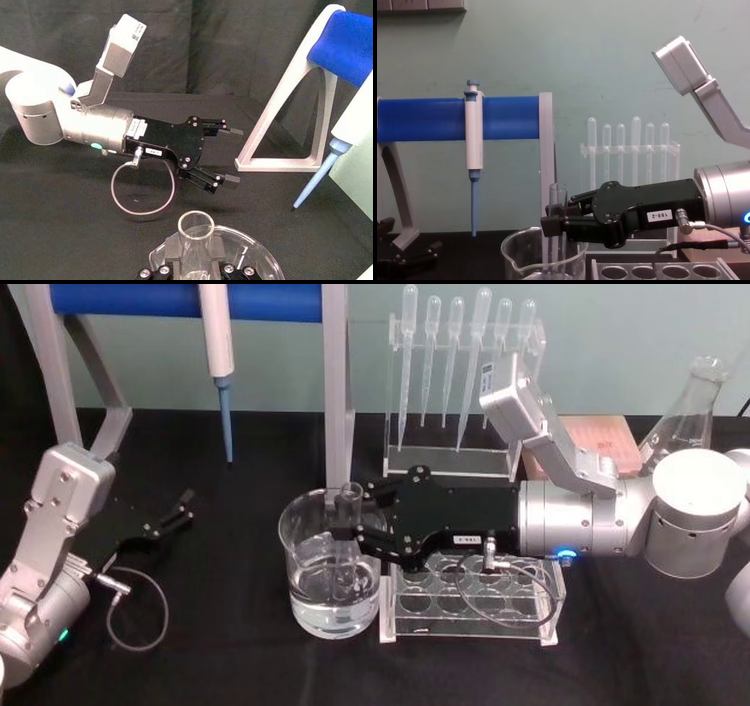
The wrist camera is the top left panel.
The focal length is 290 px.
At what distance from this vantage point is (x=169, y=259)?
0.454ft

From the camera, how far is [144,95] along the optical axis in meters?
0.771

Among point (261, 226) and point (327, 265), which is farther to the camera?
point (261, 226)

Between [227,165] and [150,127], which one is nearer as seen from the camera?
[150,127]

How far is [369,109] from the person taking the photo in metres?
0.282

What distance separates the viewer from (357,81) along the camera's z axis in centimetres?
33.2

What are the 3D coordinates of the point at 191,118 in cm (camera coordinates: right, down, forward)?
(0.7, -2.9, 39.4)

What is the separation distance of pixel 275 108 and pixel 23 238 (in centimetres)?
40.8

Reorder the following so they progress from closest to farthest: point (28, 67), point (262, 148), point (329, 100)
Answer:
point (28, 67) < point (329, 100) < point (262, 148)

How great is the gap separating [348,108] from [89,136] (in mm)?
290

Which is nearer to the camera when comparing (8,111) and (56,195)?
(56,195)

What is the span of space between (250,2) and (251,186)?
1.553 feet

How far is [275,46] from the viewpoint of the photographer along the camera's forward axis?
0.773m

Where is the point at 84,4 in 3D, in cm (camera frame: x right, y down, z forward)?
(-23.4, -31.0, 65.5)

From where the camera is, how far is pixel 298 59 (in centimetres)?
43.2

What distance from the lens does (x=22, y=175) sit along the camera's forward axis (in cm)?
43.7

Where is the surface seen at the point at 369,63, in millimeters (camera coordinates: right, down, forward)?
(199, -82, 322)

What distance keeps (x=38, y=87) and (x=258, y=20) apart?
589mm

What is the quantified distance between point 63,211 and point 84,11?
0.489 m

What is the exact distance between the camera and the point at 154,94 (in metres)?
0.778

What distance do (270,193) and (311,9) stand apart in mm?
507

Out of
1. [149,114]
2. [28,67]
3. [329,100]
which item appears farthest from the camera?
[149,114]

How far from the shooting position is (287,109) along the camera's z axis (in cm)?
87.1
